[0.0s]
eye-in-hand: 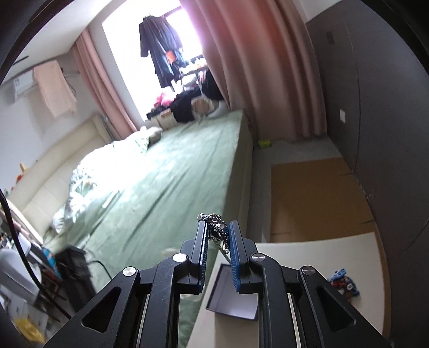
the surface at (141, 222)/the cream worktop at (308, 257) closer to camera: The cream worktop at (308, 257).
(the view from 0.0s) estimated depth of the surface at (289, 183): 1135 millimeters.
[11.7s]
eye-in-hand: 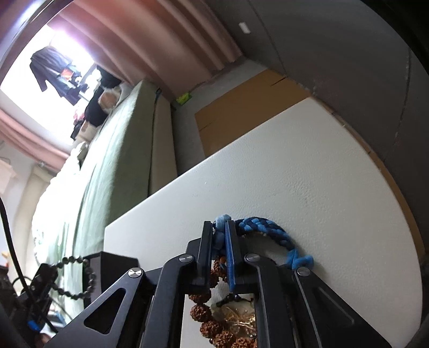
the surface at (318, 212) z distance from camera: 109 millimeters.
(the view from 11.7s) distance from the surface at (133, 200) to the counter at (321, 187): 489 millimeters.
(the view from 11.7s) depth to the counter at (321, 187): 114 millimeters.
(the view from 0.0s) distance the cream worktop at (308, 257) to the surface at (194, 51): 2508 millimeters.
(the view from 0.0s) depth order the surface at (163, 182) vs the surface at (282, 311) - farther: The surface at (163, 182).
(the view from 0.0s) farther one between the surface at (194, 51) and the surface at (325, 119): The surface at (194, 51).
